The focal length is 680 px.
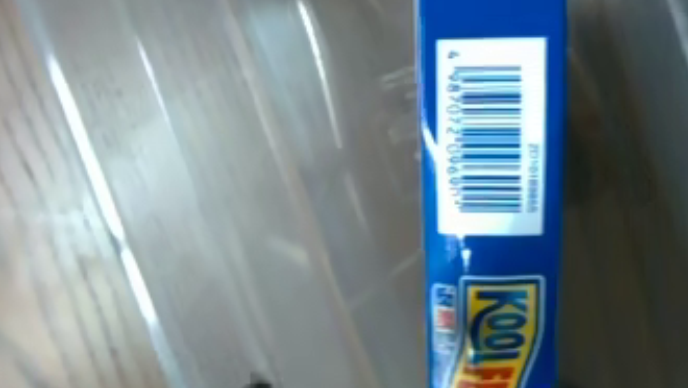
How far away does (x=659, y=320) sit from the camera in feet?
0.708

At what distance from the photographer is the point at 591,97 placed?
210 mm

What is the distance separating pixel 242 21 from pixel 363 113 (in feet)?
0.169

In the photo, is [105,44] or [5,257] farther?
[5,257]

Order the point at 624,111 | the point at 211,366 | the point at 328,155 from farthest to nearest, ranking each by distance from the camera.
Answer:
the point at 211,366 → the point at 328,155 → the point at 624,111

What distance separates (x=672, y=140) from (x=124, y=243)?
19.3 centimetres

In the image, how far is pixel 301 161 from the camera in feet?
0.771

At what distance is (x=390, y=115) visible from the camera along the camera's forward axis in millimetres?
226

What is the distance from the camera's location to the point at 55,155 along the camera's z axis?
255mm

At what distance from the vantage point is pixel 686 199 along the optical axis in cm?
20.8

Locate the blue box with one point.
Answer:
[493, 192]

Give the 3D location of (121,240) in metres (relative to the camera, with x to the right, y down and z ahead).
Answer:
(-0.080, 0.017, 0.254)

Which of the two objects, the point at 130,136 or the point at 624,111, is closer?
the point at 624,111

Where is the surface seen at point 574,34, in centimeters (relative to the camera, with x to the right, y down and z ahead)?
(7.4, -5.1, 20.9)

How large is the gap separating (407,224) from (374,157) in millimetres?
25

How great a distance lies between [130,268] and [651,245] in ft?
0.601

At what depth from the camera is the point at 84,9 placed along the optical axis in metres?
0.244

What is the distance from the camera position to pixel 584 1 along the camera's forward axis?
0.678ft
